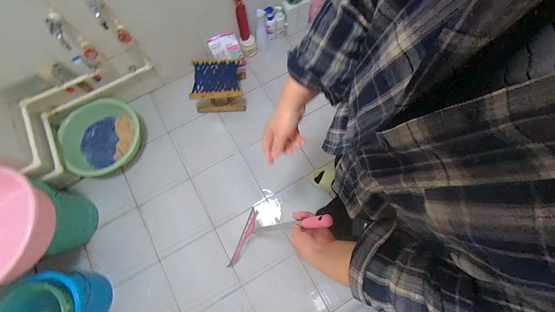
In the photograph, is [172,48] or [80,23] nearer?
[80,23]

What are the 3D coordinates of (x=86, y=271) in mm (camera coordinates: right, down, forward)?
(-963, 583, 1219)

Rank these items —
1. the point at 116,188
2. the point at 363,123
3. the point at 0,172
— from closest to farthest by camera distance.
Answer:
the point at 363,123 < the point at 0,172 < the point at 116,188

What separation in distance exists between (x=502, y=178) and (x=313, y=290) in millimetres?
1212

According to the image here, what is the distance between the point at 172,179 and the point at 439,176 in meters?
1.354

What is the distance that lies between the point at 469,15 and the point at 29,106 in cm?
170.1

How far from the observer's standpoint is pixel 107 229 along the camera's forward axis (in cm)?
133.1

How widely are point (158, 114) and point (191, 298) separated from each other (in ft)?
3.471

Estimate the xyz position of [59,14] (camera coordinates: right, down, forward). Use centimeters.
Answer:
(-81.9, -53.3, 90.8)

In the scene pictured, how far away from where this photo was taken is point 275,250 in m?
1.233

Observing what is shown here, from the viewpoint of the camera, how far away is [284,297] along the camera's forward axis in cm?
119.8

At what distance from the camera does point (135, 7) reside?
3.522 feet

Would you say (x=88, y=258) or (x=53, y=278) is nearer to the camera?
(x=53, y=278)

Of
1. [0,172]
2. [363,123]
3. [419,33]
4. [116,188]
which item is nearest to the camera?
[419,33]

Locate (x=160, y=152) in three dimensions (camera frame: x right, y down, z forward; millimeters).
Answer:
(-685, -18, 1413)

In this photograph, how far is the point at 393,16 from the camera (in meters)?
0.246

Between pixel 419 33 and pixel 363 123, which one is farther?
pixel 363 123

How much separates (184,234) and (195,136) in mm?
557

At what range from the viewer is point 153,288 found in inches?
50.87

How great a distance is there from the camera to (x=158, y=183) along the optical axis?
1342mm

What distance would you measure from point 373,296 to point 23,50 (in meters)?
1.518

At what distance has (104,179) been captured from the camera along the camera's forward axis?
54.85 inches

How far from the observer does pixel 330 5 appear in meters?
0.373
